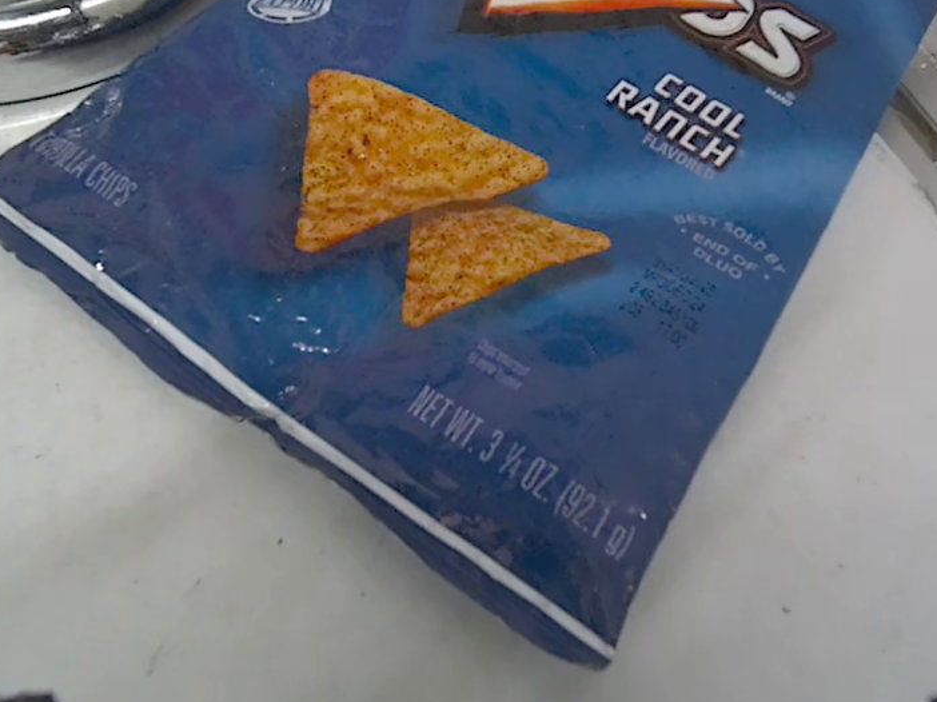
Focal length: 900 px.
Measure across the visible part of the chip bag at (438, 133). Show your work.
Physical size: about 16.9 cm
Opposite edges: (202, 13), (781, 309)
Size in pixels = sqrt((781 - 202)^2 + (309 - 13)^2) = 650 px
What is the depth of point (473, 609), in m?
0.169
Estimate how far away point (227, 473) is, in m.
0.184
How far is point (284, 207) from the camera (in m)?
0.210
